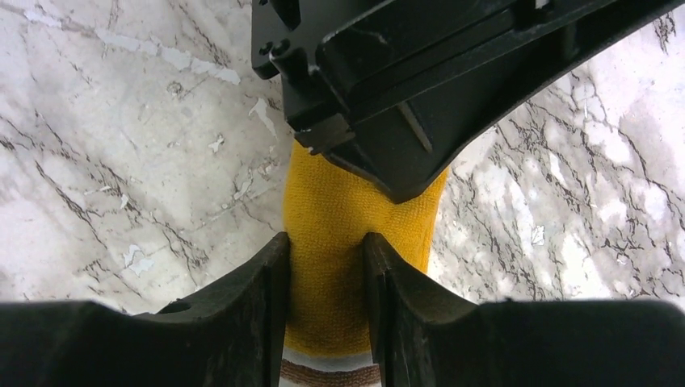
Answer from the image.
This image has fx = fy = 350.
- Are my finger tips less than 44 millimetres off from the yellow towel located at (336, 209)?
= yes
